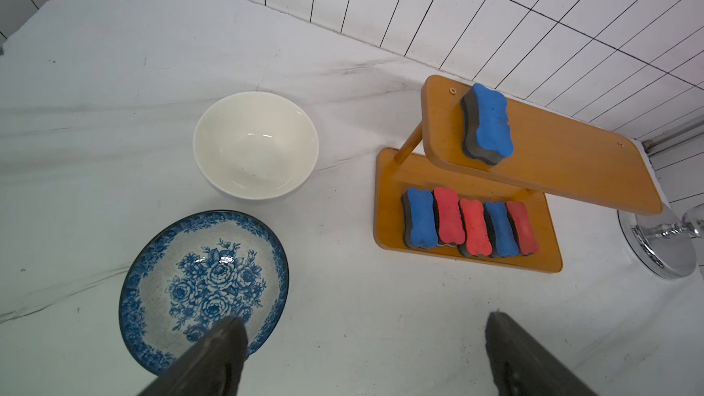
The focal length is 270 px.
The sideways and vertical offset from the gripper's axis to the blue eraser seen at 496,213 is 0.19 m right and 0.12 m down.
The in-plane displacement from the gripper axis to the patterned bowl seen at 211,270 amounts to 0.14 m left and 0.10 m down.
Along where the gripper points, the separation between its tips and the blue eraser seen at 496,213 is 0.24 m.
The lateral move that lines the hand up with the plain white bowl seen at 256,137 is 0.12 m left.
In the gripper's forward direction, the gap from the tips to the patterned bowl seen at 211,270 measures 0.13 m.
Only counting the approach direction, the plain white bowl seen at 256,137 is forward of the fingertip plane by 0.24 m.
